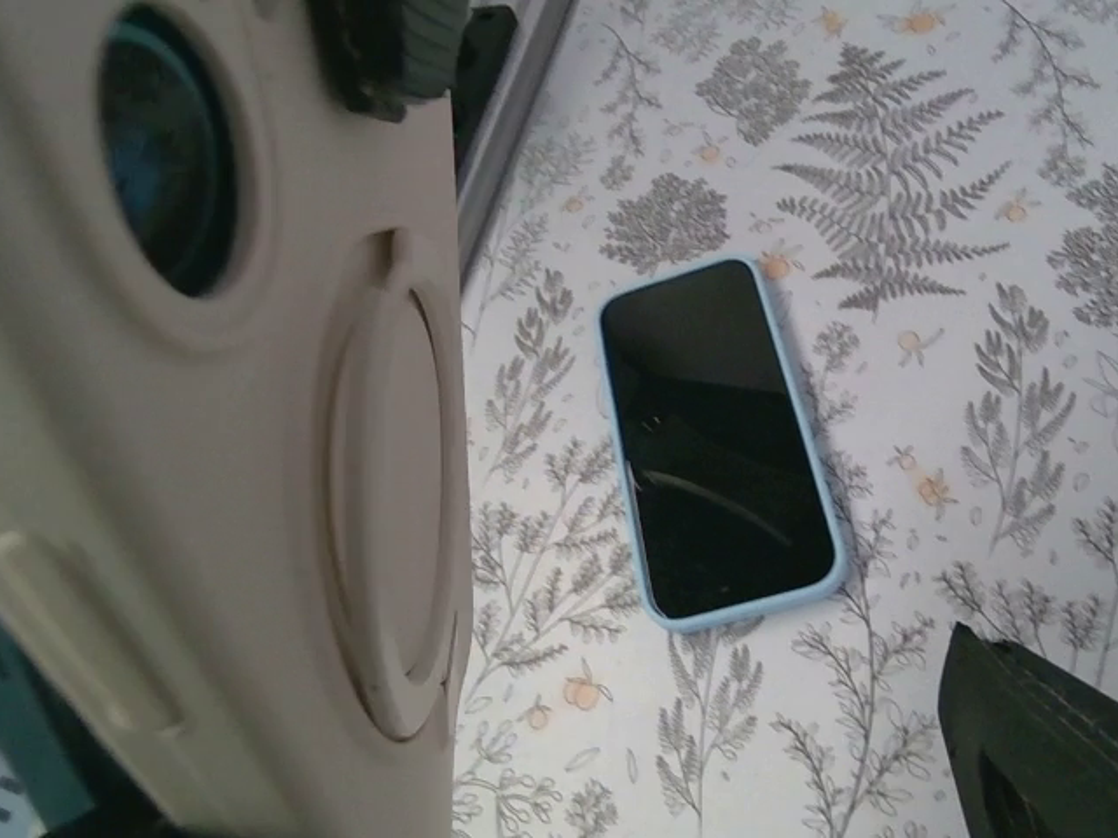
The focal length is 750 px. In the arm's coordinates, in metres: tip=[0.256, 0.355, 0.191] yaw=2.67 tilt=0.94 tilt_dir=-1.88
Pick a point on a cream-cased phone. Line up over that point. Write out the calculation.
Cream-cased phone: pixel (194, 496)
Where the gripper would land: (804, 768)
Error right in the picture ≈ -0.018 m
Error up in the picture ≈ 0.004 m
Picture right, in the arm's axes = (cos(yaw), sin(yaw)) = (cos(2.67), sin(2.67)) = (-0.891, 0.454)
Picture up, in the arm's axes = (-sin(yaw), cos(yaw)) = (-0.454, -0.891)
Move = error right · picture right + error up · picture up = -0.018 · (-0.891, 0.454) + 0.004 · (-0.454, -0.891) = (0.014, -0.012) m
Goal = tip + move = (0.256, 0.355) + (0.014, -0.012) = (0.270, 0.343) m
Distance to move = √(0.014² + (-0.012)²) = 0.018 m
Lined up before the move (within 0.02 m)? 0.018 < 0.02, so yes
